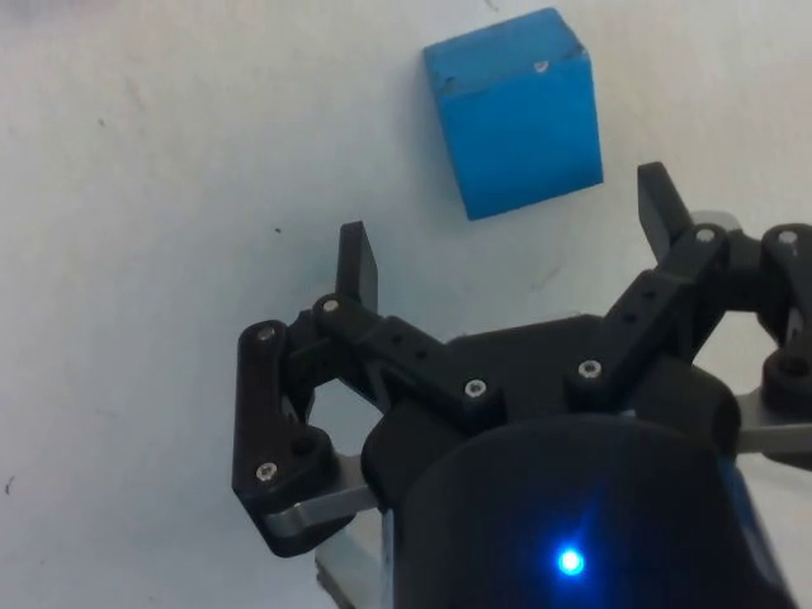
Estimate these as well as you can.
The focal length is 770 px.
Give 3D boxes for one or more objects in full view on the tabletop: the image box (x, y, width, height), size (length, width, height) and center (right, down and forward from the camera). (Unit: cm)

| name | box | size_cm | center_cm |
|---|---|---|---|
| blue cube | [424, 9, 179, 210] | [5.0, 4.8, 5.0] | [3.7, -7.1, 28.1] |

